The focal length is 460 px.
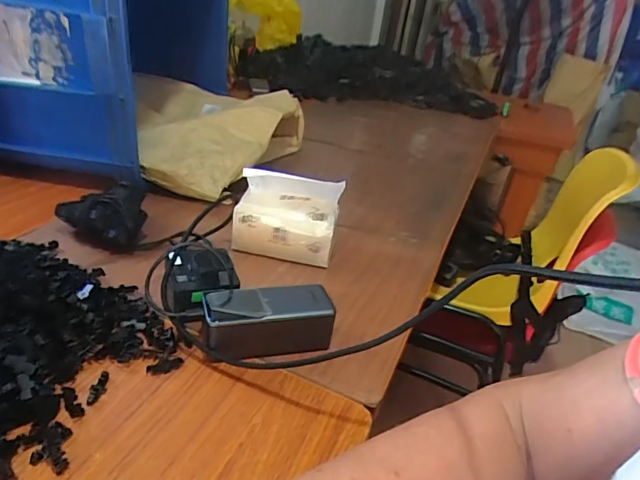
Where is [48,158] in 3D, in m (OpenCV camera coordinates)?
(-0.435, -0.130, 0.716)

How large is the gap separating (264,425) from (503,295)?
82.0 cm

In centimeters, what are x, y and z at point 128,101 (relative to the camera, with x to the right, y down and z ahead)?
(-27.3, -19.6, 65.4)

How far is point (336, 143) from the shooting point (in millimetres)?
1090

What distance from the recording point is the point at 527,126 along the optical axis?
1.555 m

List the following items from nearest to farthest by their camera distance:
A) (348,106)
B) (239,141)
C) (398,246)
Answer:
(398,246)
(239,141)
(348,106)

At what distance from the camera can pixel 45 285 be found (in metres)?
0.441

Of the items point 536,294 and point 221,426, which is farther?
point 536,294

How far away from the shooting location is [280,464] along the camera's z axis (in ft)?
1.171

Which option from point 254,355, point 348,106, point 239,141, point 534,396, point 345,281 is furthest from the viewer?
point 348,106

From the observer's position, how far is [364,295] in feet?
1.914

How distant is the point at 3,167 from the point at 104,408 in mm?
566

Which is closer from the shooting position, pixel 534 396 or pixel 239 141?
pixel 534 396

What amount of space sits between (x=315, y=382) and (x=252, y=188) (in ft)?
0.966

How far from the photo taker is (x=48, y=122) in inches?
26.67

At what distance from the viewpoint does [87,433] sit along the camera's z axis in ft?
1.159

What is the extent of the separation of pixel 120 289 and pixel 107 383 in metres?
0.133

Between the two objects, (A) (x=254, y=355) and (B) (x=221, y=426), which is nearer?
(B) (x=221, y=426)

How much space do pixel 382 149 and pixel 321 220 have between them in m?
0.583

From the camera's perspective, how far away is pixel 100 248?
58.4 cm

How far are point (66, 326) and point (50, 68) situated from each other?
0.422 metres

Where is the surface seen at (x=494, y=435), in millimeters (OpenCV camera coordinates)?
(113, 127, 301)

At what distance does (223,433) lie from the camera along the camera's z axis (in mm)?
372
